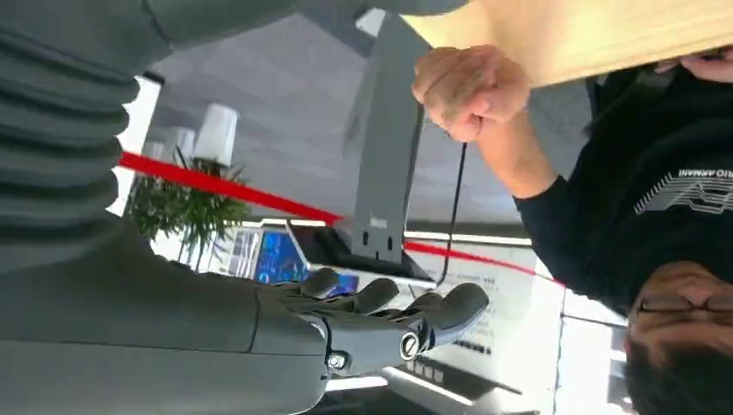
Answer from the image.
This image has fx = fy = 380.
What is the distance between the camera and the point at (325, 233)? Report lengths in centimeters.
That's 130.7 centimeters.
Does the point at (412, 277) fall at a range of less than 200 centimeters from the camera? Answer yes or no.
Yes
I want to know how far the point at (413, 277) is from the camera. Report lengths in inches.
51.1 inches from the camera.
